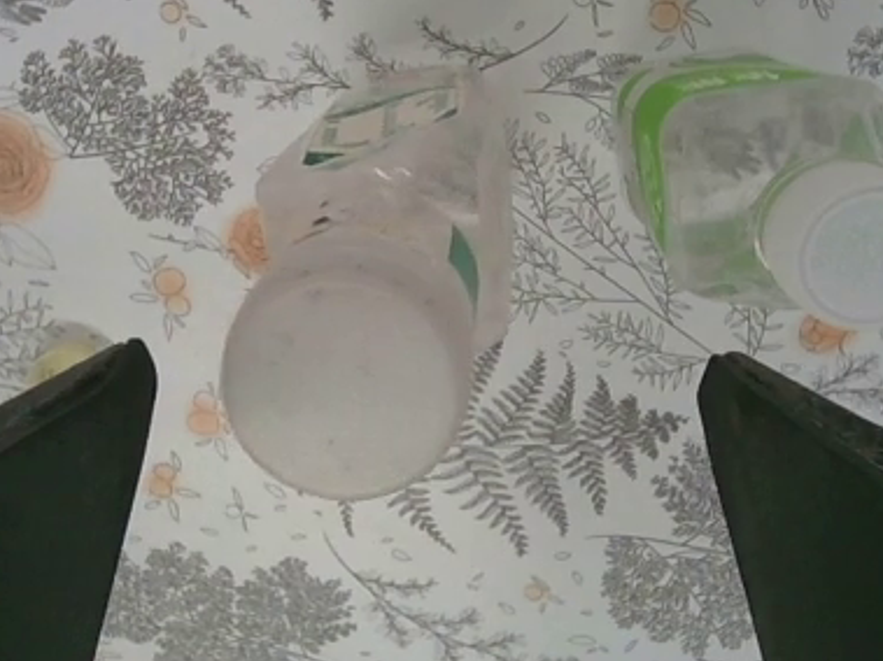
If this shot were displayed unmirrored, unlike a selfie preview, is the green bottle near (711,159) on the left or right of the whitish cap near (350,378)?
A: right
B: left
A
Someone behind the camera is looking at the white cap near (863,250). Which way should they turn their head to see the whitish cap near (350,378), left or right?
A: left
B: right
A
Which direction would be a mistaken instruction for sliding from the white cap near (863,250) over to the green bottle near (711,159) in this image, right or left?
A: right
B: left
A
